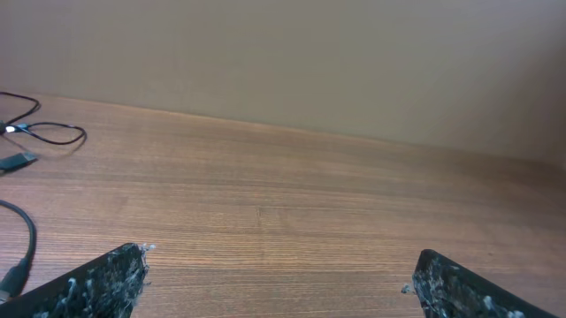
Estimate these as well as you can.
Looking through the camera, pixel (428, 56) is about 617 mm away.
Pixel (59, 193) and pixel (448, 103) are 770 mm apart.
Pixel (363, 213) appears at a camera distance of 430 mm.
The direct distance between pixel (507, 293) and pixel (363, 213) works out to 375 mm.
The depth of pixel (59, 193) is 333 mm.
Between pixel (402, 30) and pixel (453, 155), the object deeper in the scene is pixel (453, 155).
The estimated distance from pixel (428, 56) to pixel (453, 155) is 263 mm.
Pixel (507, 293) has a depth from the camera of 65 mm.
